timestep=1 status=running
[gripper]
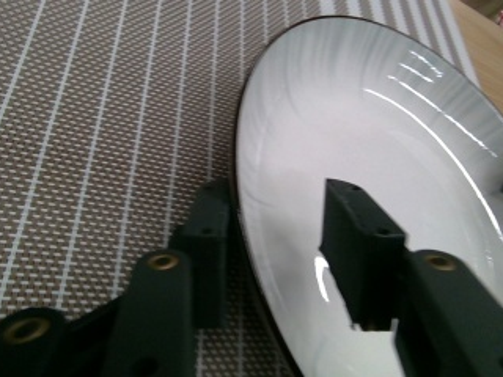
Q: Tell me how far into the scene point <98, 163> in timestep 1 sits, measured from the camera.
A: 0.105 metres
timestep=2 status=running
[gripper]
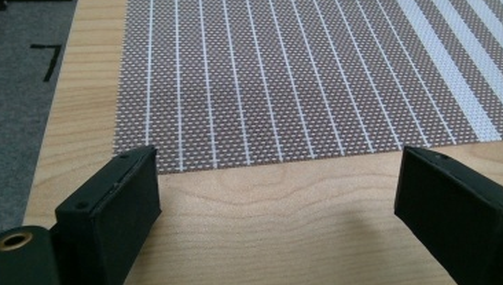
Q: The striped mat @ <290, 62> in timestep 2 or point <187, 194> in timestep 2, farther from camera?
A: the striped mat @ <290, 62> in timestep 2
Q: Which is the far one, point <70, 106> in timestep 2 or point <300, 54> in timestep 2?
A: point <300, 54> in timestep 2
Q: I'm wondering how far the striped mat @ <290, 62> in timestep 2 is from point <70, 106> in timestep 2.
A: 0.101 metres
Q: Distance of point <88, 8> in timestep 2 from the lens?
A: 0.155 metres
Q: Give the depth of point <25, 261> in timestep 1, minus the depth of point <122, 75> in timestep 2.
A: -0.049 metres
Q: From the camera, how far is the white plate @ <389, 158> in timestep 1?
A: 0.169 metres
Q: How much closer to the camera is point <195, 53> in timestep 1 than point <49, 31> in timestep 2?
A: 0.846 metres
